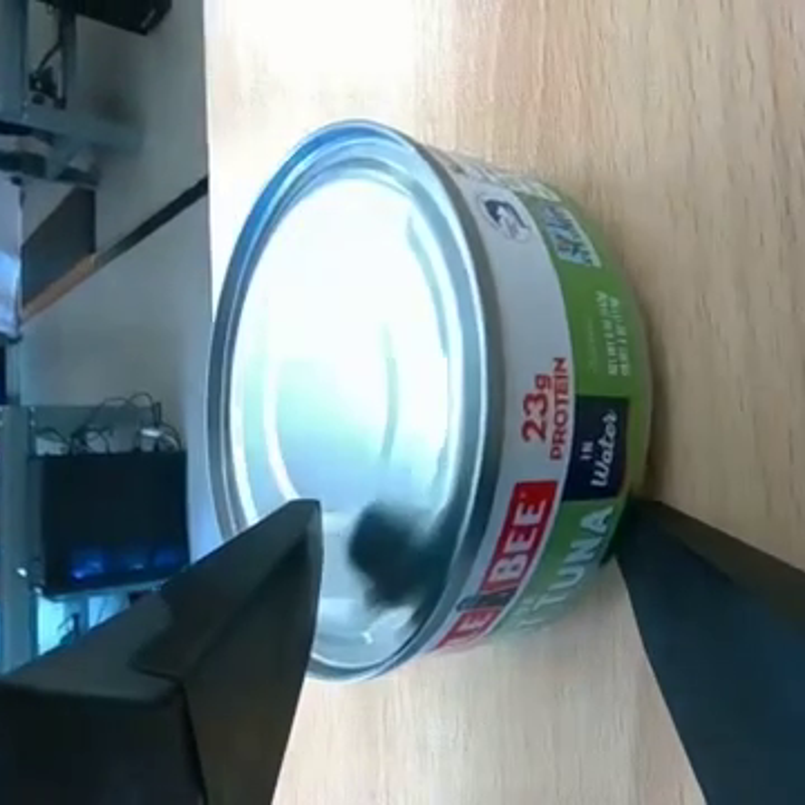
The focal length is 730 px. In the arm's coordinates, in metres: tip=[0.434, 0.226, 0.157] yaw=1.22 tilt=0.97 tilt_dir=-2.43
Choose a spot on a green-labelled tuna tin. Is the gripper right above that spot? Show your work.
Green-labelled tuna tin: pixel (434, 379)
Where the gripper would land: (483, 535)
Error right in the image ~ 0.011 m (as if seen from straight overhead; perspective puts the point's pixel left of the landing spot)
Error up in the image ~ 0.022 m
Image right, in the arm's axes = (cos(yaw), sin(yaw)) = (cos(1.22), sin(1.22)) = (0.344, 0.939)
Image up, in the arm's axes = (-sin(yaw), cos(yaw)) = (-0.939, 0.344)
Move = error right * image right + error up * image up = 0.011 * (0.344, 0.939) + 0.022 * (-0.939, 0.344) = (-0.017, 0.018) m
Goal = tip + move = (0.434, 0.226) + (-0.017, 0.018) = (0.417, 0.244) m
Distance to move = sqrt((-0.017)**2 + 0.018**2) = 0.025 m
Lined up (within 0.02 m)? 0.025 >= 0.02, so no
